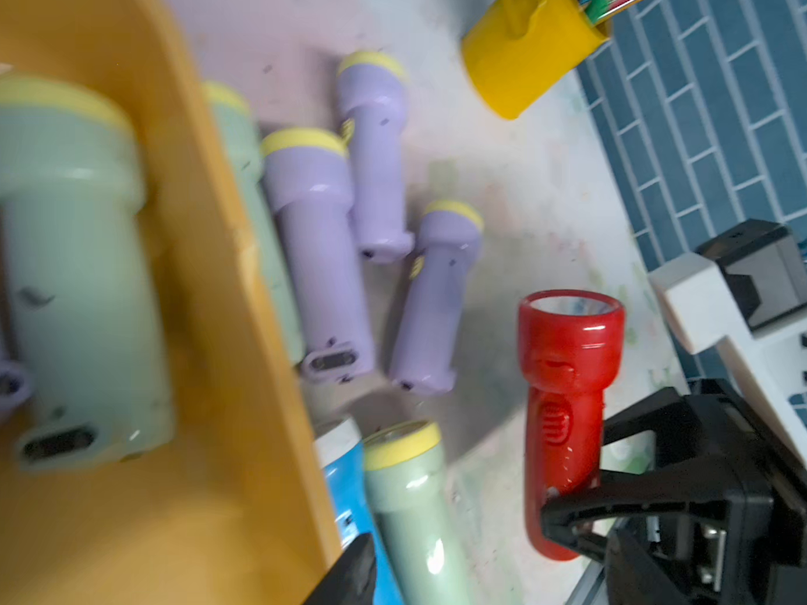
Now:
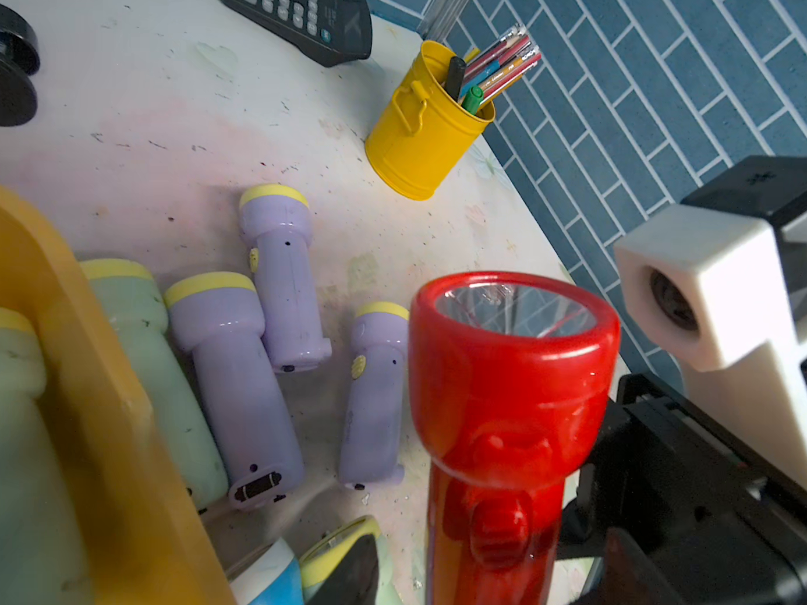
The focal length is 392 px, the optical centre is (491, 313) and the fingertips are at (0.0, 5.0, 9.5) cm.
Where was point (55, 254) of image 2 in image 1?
[180, 61]
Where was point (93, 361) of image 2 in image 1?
[203, 184]
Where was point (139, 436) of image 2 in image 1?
[245, 267]
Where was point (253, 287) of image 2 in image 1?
[347, 158]
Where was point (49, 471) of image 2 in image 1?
[143, 289]
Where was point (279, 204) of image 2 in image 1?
[381, 76]
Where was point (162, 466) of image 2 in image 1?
[264, 304]
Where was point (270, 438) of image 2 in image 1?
[348, 316]
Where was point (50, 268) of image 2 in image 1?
[174, 75]
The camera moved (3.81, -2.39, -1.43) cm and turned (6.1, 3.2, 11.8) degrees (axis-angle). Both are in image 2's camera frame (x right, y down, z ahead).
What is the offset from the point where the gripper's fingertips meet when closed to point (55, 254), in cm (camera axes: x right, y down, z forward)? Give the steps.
Match in image 1: (180, 61)
Lens distortion: small, but non-square pixels can throw off triangulation
Depth by eye: about 15.4 cm
Right of the camera = (x - centre x) * depth / focal length = (55 - 491) * 15.4 / 392 = -17.1 cm
Down from the camera = (y - centre y) * depth / focal length = (254 - 313) * 15.4 / 392 = -2.3 cm
From the fingertips = (right, down, depth) - fingertips = (-17.1, -2.3, 15.4) - (0.0, 5.0, 9.5) = (-17.1, -7.3, 5.9) cm
Would the fingertips close on that exact spot? no
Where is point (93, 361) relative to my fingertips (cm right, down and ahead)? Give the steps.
Match in image 1: (203, 184)
Lens distortion: small, but non-square pixels can throw off triangulation
Depth by eye: about 15.0 cm
Right of the camera: about -15.3 cm
Down from the camera: about 1.7 cm
From the fingertips = (right, down, depth) - fingertips = (-15.3, 1.7, 15.0) - (0.0, 5.0, 9.5) = (-15.3, -3.3, 5.5) cm
Would the fingertips close on that exact spot? no
